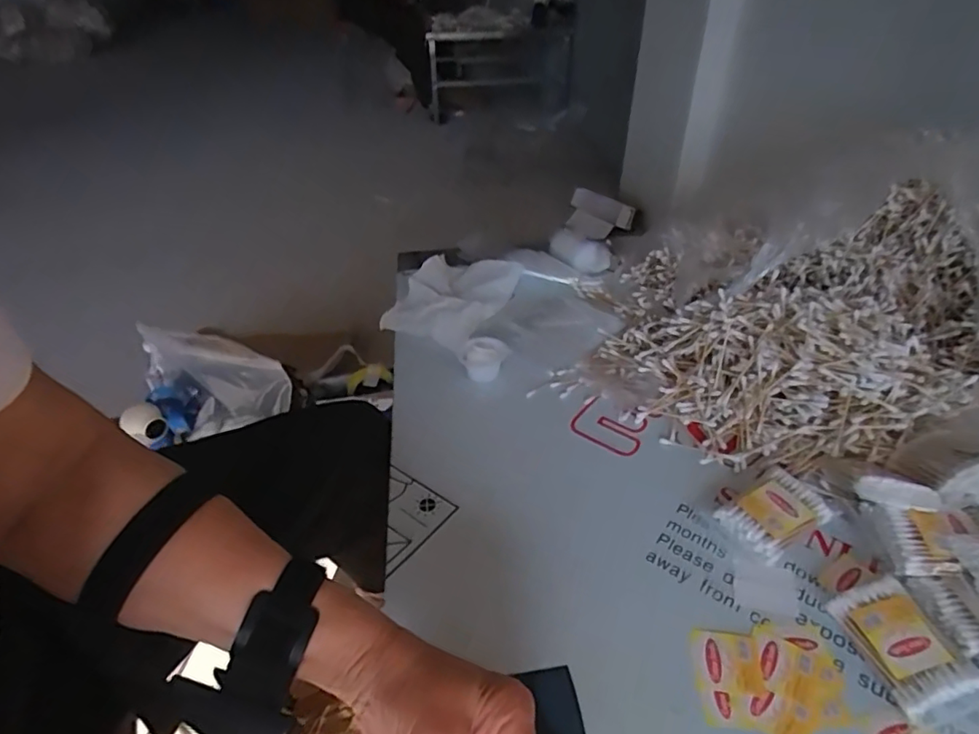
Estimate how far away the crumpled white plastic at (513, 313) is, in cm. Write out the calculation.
Opposite edges: (380, 327), (615, 316)
Physical size ≈ 29.8 cm
Size in the image = √((615 - 380)² + (327 - 316)²) = 235 px
Focal length ≈ 570 px
Distance = focal length × physical size / size in the image = 570 × 29.8 / 235 = 72.3 cm
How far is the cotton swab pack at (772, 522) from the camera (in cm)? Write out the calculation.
Opposite edges: (731, 549), (811, 489)
Physical size ≈ 7.9 cm
Size in the image = √((811 - 731)² + (549 - 489)²) = 100 px
Distance = focal length × physical size / size in the image = 570 × 7.9 / 100 = 45.0 cm
